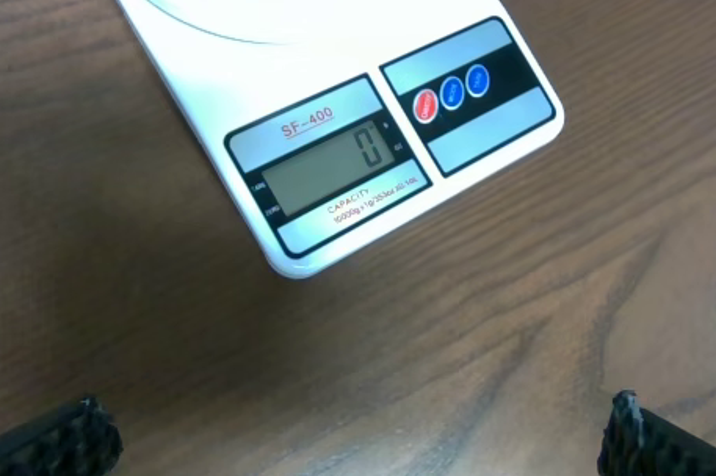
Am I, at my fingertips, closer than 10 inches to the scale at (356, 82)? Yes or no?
yes

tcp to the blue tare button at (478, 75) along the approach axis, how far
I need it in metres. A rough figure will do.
about 0.17 metres

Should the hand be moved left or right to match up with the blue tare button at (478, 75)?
right

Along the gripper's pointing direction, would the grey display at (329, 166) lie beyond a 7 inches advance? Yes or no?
no

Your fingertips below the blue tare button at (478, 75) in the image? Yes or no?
yes

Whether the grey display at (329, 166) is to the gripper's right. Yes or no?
no

